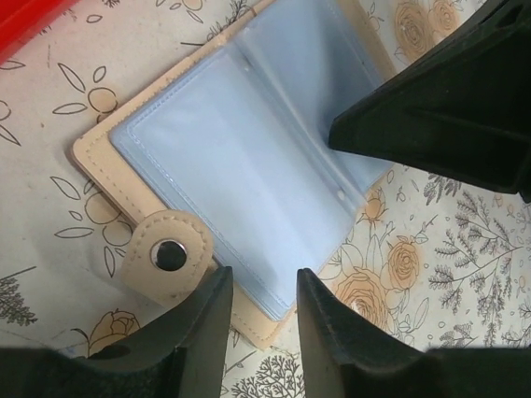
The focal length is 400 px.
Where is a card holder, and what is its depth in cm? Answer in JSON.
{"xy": [220, 143], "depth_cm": 15.8}
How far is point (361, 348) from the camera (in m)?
0.076
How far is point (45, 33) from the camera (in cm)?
12.8
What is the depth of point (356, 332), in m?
0.086
